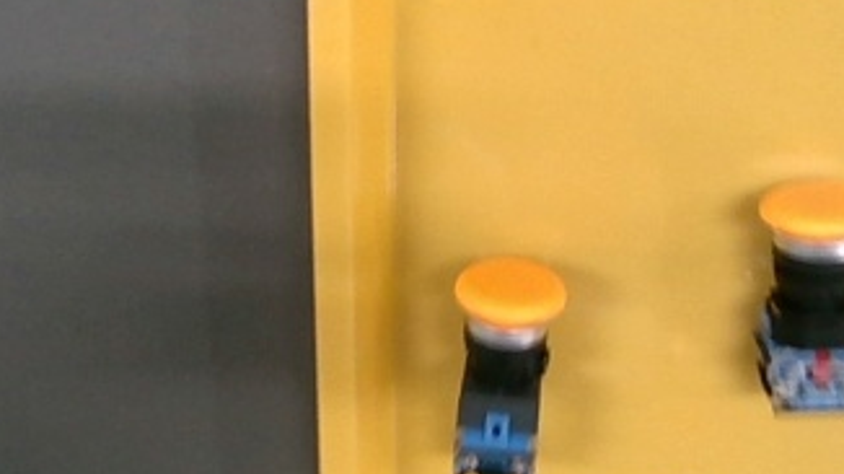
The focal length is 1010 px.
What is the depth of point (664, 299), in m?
0.375
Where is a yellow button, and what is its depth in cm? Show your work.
Pixel: (511, 291)
Edge pixels: (456, 292), (565, 292)
Span in the image = 565 − 456 = 109 px
True span ≈ 3.8 cm
Depth = focal length × true span / span in the image = 1010 × 3.8 / 109 = 35.2 cm
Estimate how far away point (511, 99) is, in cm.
36.0
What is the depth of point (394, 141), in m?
0.369
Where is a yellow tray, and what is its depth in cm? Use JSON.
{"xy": [568, 76], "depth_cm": 35.5}
